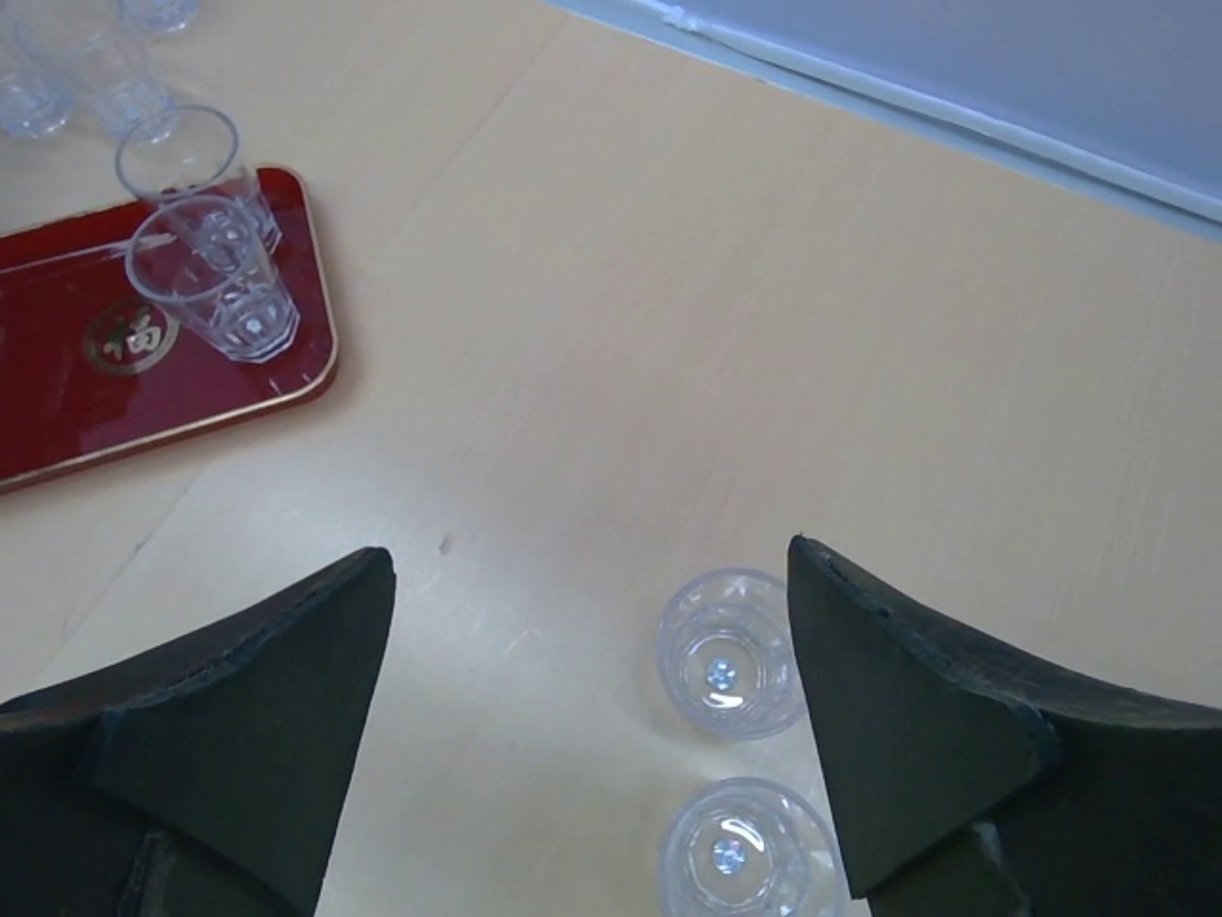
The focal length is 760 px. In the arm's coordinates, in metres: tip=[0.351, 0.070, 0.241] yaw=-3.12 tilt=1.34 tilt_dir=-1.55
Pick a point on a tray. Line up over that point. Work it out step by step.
Tray: at (104, 381)
Where the gripper would land: (616, 720)
Gap right in the image ≈ -0.282 m
Gap up in the image ≈ 0.182 m
Image right, in the arm's axes = (cos(yaw), sin(yaw)) = (cos(-3.12), sin(-3.12)) = (-1.000, -0.022)
Image up, in the arm's axes = (-sin(yaw), cos(yaw)) = (0.022, -1.000)
Move = gap right × image right + gap up × image up = -0.282 × (-1.000, -0.022) + 0.182 × (0.022, -1.000) = (0.286, -0.176) m
Goal = tip + move = (0.351, 0.070) + (0.286, -0.176) = (0.637, -0.106) m
Length of the move = √(0.286² + (-0.176)²) = 0.336 m
Lined up before moving (within 0.02 m)? 0.336 ≥ 0.02, so no
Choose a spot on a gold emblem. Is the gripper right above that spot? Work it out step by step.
Gold emblem: at (128, 339)
Where the gripper would land: (616, 720)
Gap right in the image ≈ -0.275 m
Gap up in the image ≈ 0.209 m
Image right, in the arm's axes = (cos(yaw), sin(yaw)) = (cos(-3.12), sin(-3.12)) = (-1.000, -0.022)
Image up, in the arm's axes = (-sin(yaw), cos(yaw)) = (0.022, -1.000)
Move = gap right × image right + gap up × image up = -0.275 × (-1.000, -0.022) + 0.209 × (0.022, -1.000) = (0.280, -0.203) m
Goal = tip + move = (0.351, 0.070) + (0.280, -0.203) = (0.631, -0.133) m
Length of the move = √(0.280² + (-0.203)²) = 0.346 m
Lined up (within 0.02 m)? 0.346 ≥ 0.02, so no
